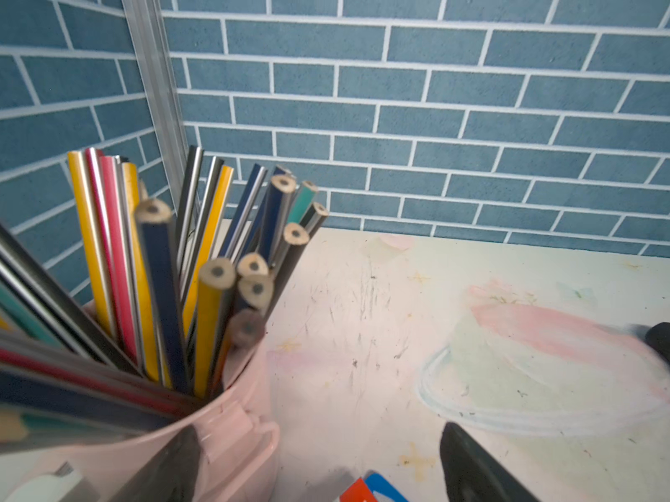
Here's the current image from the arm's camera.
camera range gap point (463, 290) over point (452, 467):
26.8 centimeters
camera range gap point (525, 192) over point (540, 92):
6.5 centimeters
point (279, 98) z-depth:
37.8 centimeters
